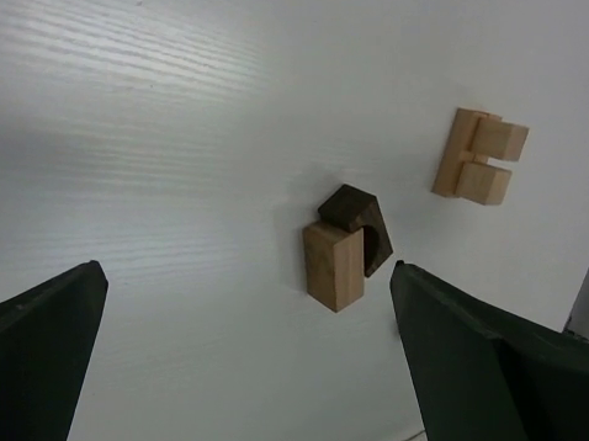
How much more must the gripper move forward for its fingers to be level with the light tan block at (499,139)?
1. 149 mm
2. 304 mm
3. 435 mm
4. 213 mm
4
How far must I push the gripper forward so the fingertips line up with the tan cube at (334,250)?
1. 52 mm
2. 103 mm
2
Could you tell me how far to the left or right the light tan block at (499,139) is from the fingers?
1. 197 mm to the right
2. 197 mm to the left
1
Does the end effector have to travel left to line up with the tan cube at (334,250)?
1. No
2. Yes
1
